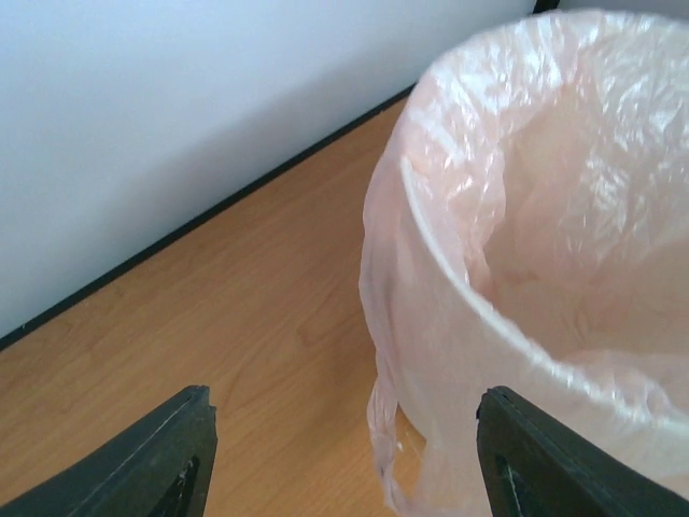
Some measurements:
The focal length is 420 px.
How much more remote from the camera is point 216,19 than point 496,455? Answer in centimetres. 29.9
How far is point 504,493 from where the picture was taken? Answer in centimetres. 8.5
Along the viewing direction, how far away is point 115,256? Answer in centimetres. 49.9
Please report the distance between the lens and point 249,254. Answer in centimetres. 49.7
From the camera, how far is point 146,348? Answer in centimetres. 44.0
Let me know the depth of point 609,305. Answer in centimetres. 28.8
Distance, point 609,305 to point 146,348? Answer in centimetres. 42.2
